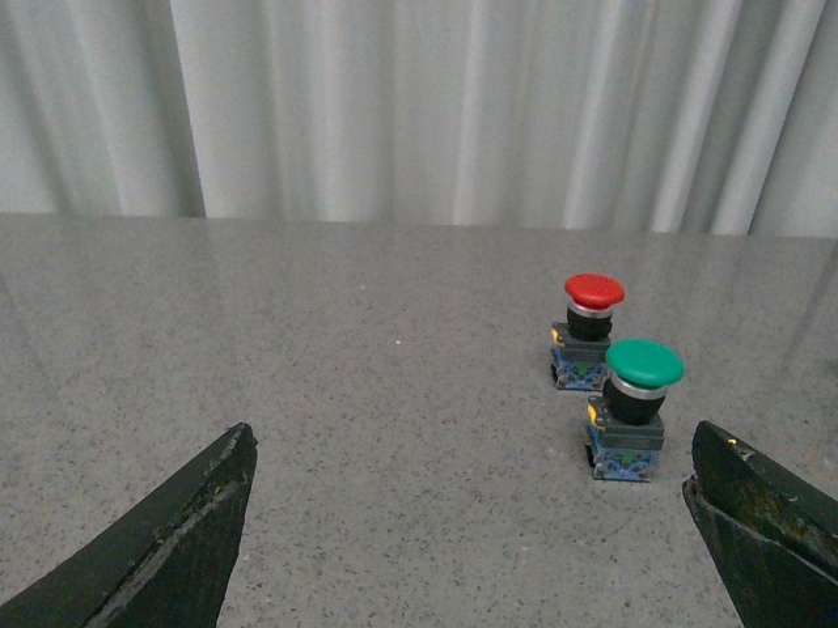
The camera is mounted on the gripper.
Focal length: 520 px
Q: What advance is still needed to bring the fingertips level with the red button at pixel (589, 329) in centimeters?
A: 21.9 centimeters.
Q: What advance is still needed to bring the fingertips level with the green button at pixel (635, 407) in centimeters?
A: 13.3 centimeters.
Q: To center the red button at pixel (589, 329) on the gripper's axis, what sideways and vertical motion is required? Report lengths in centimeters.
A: 10.5 centimeters right and 10.7 centimeters down.
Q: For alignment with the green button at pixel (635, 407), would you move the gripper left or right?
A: Right.
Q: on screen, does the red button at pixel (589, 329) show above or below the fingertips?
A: Above.
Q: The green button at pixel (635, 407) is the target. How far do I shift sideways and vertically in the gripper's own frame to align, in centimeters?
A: 10.4 centimeters right and 10.4 centimeters down.
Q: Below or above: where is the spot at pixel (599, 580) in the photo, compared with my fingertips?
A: Below.
